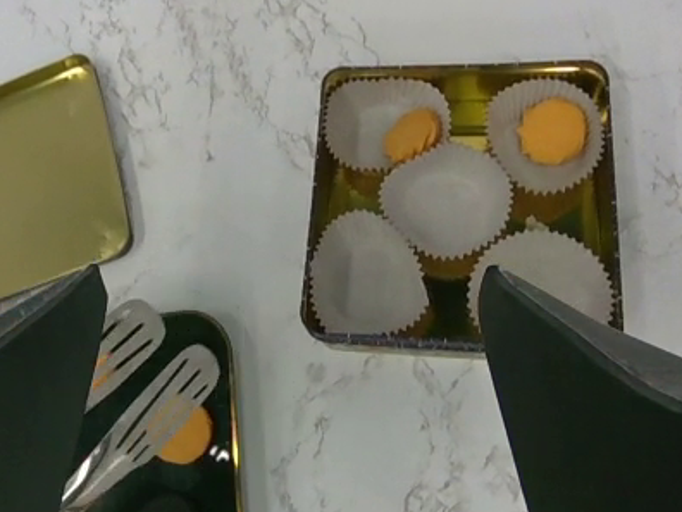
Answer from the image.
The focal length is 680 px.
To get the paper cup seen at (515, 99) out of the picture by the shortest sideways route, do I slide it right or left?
Right
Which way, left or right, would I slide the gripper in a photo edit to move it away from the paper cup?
Left
